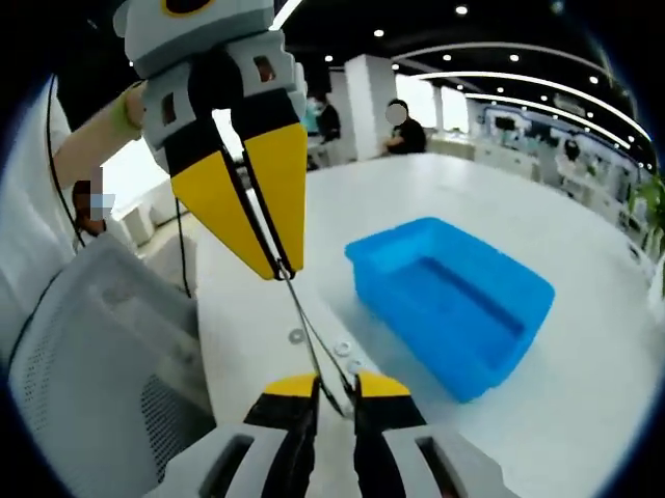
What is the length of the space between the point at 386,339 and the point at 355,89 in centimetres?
409.5

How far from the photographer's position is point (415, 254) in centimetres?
24.7

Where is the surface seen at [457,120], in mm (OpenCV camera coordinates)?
(3209, -3787, 4165)

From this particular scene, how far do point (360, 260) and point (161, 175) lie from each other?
437.4cm

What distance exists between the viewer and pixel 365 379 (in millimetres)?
92

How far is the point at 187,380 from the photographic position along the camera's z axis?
6.15 inches

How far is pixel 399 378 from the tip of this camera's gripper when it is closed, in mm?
55

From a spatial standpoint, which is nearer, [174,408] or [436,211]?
[174,408]

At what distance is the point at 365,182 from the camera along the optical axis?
58.6cm

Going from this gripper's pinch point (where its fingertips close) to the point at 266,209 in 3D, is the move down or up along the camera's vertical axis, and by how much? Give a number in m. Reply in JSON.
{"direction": "up", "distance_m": 0.080}

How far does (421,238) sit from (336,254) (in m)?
0.114

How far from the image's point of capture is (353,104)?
3103 millimetres

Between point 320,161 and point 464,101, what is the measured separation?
517.3 centimetres

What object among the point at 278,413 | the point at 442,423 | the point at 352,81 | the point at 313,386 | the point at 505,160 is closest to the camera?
the point at 278,413

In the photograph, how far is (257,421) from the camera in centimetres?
5.4

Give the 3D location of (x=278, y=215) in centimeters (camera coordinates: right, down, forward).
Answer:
(-1.8, -1.6, 6.6)

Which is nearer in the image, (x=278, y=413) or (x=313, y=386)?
(x=278, y=413)

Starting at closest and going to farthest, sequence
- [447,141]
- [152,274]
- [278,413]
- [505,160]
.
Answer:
[278,413]
[152,274]
[505,160]
[447,141]

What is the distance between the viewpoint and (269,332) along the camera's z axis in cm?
19.8

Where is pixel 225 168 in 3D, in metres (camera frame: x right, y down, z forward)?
(-0.036, -0.032, 0.061)

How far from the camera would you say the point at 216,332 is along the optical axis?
20.1cm

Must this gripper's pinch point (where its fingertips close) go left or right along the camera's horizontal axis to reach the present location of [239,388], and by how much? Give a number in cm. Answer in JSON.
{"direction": "left", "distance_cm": 8.3}

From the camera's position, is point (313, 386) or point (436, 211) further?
point (436, 211)

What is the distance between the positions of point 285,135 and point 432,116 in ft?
19.165

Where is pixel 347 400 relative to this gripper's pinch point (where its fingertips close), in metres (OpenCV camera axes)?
(0.005, 0.037, 0.012)

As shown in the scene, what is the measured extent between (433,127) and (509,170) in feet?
11.465

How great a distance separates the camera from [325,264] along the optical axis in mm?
281
